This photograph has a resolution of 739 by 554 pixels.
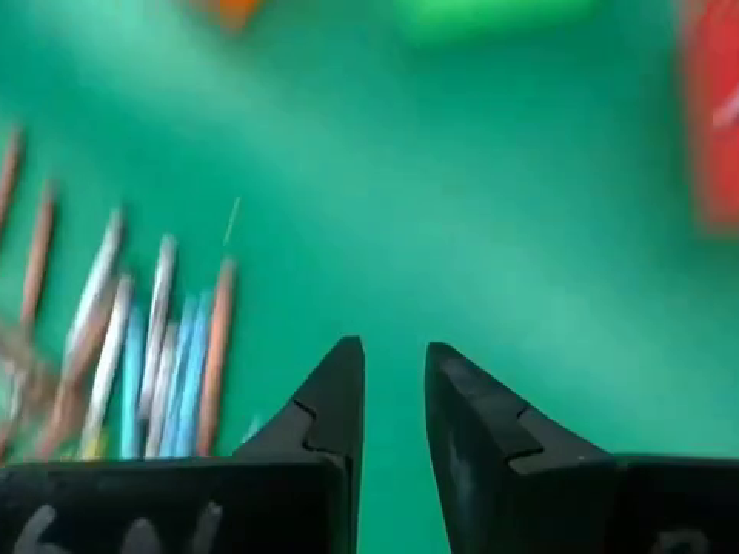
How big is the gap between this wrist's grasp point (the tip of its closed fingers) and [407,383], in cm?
10.4

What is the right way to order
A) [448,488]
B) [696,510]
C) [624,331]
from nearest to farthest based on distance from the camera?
[696,510] → [448,488] → [624,331]

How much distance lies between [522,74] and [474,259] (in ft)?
0.296

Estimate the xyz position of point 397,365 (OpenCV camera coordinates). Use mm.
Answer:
(12, 37, 213)

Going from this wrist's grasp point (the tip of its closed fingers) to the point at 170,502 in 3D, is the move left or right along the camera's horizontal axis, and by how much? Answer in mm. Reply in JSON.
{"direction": "left", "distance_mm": 20}

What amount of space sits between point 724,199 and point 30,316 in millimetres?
349

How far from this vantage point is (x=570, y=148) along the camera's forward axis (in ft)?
0.707

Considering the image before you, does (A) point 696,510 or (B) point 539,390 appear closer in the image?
(A) point 696,510

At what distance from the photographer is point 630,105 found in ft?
0.698

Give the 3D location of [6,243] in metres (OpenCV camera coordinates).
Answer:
(-0.235, -0.021, 0.311)

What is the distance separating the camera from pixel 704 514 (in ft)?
0.127

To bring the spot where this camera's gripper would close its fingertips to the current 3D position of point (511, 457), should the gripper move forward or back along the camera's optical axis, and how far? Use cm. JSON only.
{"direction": "back", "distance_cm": 4.7}

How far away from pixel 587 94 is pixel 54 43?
14.24 inches

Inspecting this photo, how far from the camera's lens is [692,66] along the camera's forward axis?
0.210m

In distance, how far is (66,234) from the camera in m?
0.297

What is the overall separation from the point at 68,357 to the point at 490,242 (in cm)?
23.1

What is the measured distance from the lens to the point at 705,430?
17.4 cm

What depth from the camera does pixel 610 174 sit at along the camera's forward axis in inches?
8.17

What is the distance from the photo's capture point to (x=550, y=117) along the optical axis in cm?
22.2

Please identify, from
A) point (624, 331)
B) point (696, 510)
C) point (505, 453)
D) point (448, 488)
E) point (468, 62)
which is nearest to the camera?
point (696, 510)

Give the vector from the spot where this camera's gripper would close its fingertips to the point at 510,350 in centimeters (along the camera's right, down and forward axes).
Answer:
(5.0, 1.0, 9.1)

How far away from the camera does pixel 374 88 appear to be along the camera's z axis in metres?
0.255

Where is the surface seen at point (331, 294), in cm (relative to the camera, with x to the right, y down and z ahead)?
(-1.8, 0.8, 23.1)

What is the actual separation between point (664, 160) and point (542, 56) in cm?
7.2

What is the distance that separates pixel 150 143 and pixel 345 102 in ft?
0.412
